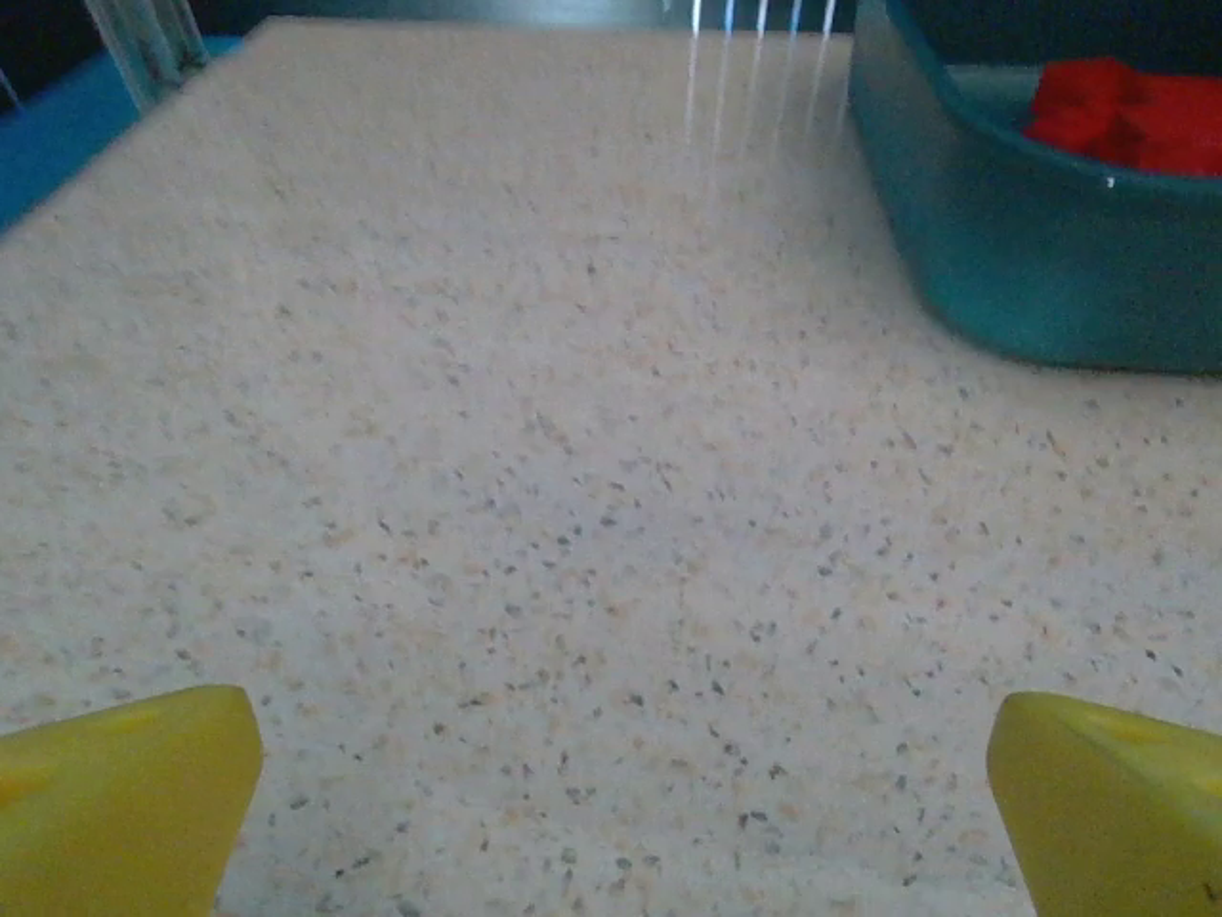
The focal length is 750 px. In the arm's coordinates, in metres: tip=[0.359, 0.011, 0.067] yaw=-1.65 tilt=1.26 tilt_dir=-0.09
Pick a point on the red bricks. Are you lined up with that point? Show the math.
Red bricks: pixel (1117, 117)
Spot straight below the gripper: (616, 867)
Gap right in the picture: about 0.167 m
Gap up in the picture: about 0.217 m
Picture right, in the arm's axes = (cos(yaw), sin(yaw)) = (cos(-1.65), sin(-1.65)) = (-0.079, -0.997)
Picture up, in the arm's axes = (-sin(yaw), cos(yaw)) = (0.997, -0.079)
Move = gap right * picture right + gap up * picture up = 0.167 * (-0.079, -0.997) + 0.217 * (0.997, -0.079) = (0.203, -0.184) m
Target = tip + move = (0.359, 0.011) + (0.203, -0.184) = (0.562, -0.173) m
Length of the move = sqrt(0.203^2 + (-0.184)^2) = 0.274 m
Lined up (within 0.02 m)? 0.274 >= 0.02, so no
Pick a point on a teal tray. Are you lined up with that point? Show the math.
Teal tray: pixel (1012, 268)
Spot straight below the gripper: (616, 867)
Gap right in the picture: about 0.106 m
Gap up in the picture: about 0.136 m
Picture right, in the arm's axes = (cos(yaw), sin(yaw)) = (cos(-1.65), sin(-1.65)) = (-0.079, -0.997)
Picture up, in the arm's axes = (-sin(yaw), cos(yaw)) = (0.997, -0.079)
Move = gap right * picture right + gap up * picture up = 0.106 * (-0.079, -0.997) + 0.136 * (0.997, -0.079) = (0.127, -0.116) m
Target = tip + move = (0.359, 0.011) + (0.127, -0.116) = (0.486, -0.105) m
Length of the move = sqrt(0.127^2 + (-0.116)^2) = 0.172 m
Lined up (within 0.02 m)? 0.172 >= 0.02, so no
